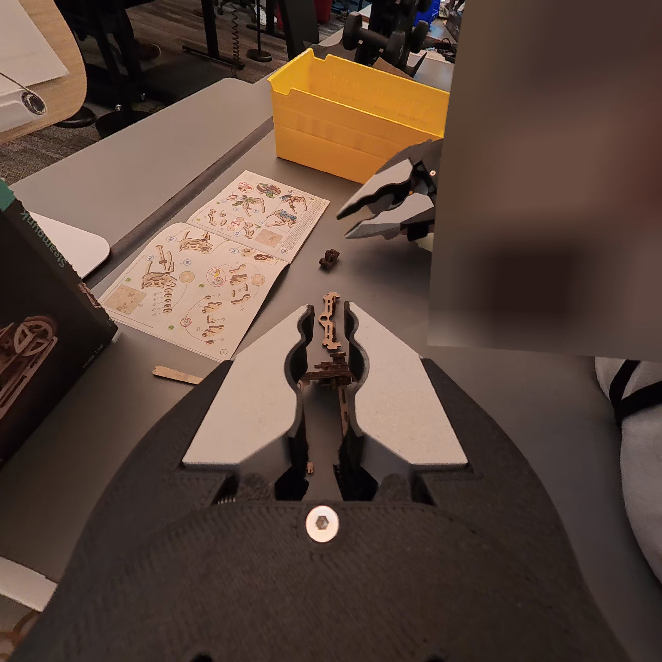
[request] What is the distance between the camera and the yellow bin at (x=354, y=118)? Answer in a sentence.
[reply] The depth is 0.392m.
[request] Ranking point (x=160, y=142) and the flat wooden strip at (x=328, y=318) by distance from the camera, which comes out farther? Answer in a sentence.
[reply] That's point (x=160, y=142).
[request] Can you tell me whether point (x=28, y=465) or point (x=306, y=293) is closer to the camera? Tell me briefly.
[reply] Point (x=28, y=465), it seems.
